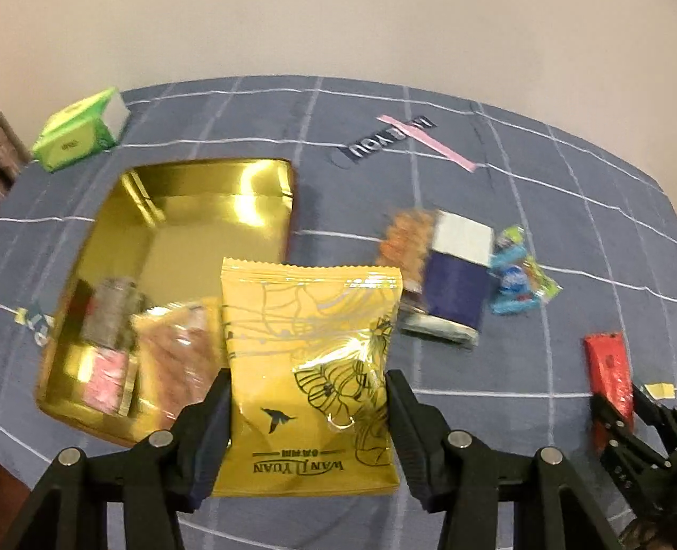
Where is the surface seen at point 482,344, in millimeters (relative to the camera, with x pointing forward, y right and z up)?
(238, 116, -54)

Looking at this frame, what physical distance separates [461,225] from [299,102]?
10.55 inches

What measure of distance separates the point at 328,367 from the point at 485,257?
20.7 centimetres

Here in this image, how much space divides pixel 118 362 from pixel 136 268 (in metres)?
0.098

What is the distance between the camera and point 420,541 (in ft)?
0.530

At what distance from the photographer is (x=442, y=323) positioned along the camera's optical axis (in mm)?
229

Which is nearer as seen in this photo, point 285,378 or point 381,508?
point 285,378

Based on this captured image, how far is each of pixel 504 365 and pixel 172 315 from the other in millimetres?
252

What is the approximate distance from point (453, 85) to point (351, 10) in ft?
0.604

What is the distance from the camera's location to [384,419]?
10.1 centimetres

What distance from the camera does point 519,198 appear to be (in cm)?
32.2

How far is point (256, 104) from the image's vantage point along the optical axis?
1.261 feet

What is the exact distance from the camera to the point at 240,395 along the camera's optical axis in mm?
95

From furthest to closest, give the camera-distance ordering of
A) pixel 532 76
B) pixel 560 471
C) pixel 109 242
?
pixel 532 76 → pixel 109 242 → pixel 560 471

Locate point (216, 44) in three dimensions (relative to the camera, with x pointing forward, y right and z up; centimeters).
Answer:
(38.3, -17.6, 35.7)

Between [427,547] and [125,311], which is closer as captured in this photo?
[427,547]

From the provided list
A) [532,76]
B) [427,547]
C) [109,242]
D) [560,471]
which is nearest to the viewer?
[560,471]

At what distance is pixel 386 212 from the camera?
11.72 inches

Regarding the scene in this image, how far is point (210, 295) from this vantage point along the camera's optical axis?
246 mm

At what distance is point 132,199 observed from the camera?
27.4cm

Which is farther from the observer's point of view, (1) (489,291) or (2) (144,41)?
(2) (144,41)

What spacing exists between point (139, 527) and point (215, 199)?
0.296 m

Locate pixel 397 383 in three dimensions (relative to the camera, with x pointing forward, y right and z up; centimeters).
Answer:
(10.2, 2.0, -3.5)
